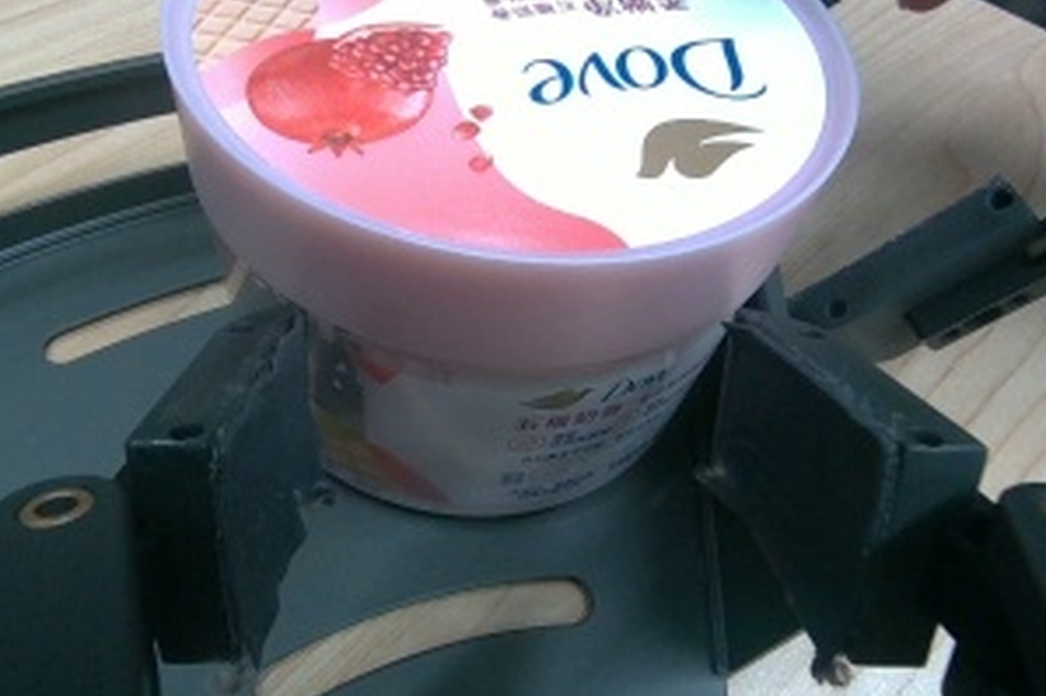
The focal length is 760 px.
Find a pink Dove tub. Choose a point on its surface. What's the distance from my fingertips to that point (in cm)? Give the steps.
Where the fingertips would meet: pixel (513, 390), depth ≈ 11.4 cm
Pink Dove tub: pixel (516, 110), depth ≈ 9.6 cm
Forward = object depth - fingertip depth = 9.6 - 11.4 = -1.8 cm
Right of the fingertips ≈ -0.1 cm
Down from the fingertips ≈ -3.6 cm
Total distance = √(forward² + right² + down²) = √((-1.8)² + (-0.1)² + (-3.6)²) = 4.0 cm
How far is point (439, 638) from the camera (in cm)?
12.6
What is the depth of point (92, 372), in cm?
15.0
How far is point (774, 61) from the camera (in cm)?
10.6
